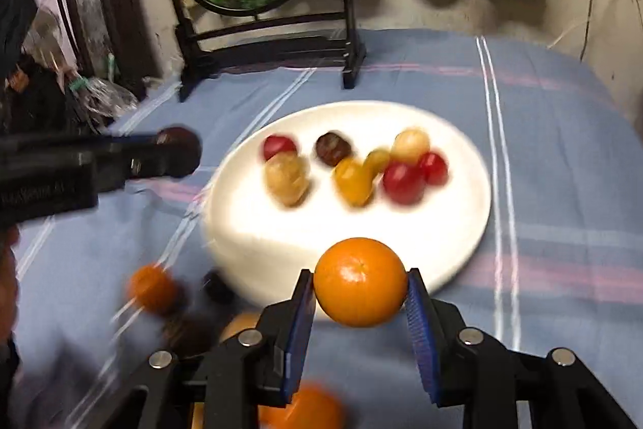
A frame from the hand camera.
<question>will need to grip the orange @ [359, 280], how wide is it
Reply in plain English.</question>
<answer>My estimate is 33mm.</answer>
<question>Which of the two, the white plate or the orange @ [359, 280], is further from the camera? Reply in plain English.</question>
<answer>Farther: the white plate</answer>
<question>depth from camera for the black stand @ [347, 52]
Reply in plain English.</question>
<answer>Looks like 459mm.</answer>
